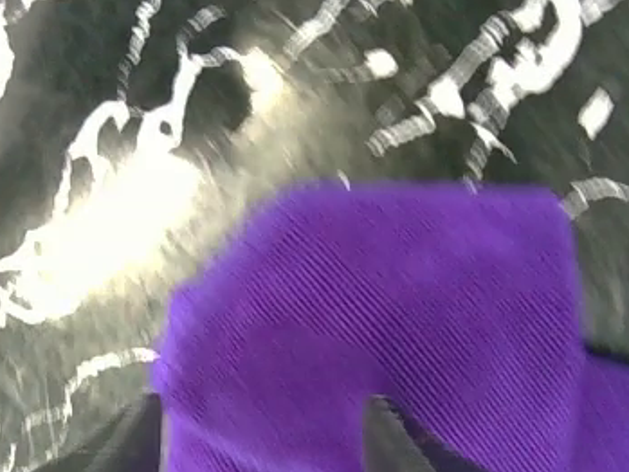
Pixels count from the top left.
Operator: How long is a straight line from the fingertips to the purple towel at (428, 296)?
Robot: Approx. 0.045 metres.
